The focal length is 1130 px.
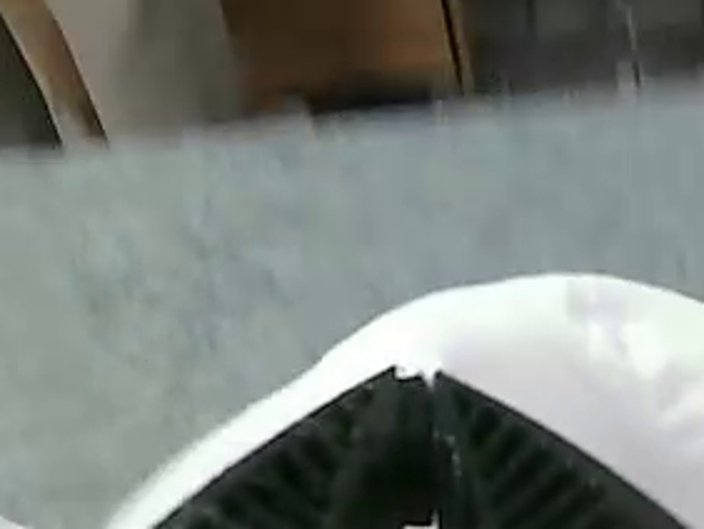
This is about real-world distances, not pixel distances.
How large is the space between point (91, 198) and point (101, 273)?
3.8cm

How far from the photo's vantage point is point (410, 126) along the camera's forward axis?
462 millimetres

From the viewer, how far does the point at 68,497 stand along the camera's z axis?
0.422 metres

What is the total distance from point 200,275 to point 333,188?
62mm

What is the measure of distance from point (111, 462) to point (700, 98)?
260 millimetres

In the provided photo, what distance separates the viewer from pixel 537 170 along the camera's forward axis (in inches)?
17.05

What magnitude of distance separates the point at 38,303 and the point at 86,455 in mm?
73

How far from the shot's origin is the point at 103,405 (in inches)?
17.22

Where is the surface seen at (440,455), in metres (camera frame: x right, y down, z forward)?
(0.010, 0.021, 0.125)

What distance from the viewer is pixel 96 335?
45.4 centimetres

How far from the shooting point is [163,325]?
448mm

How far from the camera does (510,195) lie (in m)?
0.431

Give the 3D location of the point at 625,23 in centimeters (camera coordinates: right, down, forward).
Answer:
(29.5, -26.1, 119.5)

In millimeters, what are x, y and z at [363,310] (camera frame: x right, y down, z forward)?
(4, 17, 425)

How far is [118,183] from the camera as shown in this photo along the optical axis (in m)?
0.490

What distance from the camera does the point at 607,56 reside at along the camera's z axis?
118.1cm
